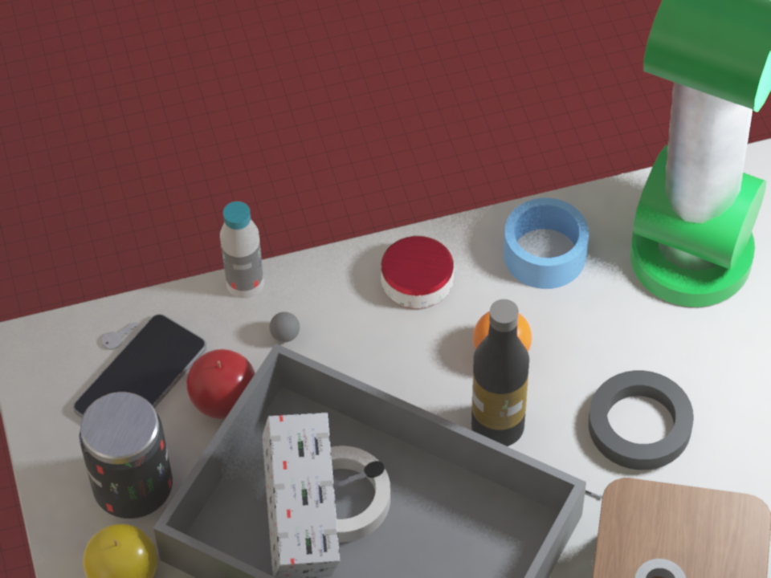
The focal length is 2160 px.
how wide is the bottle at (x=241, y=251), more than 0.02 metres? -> yes
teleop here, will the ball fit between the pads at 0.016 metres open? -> no
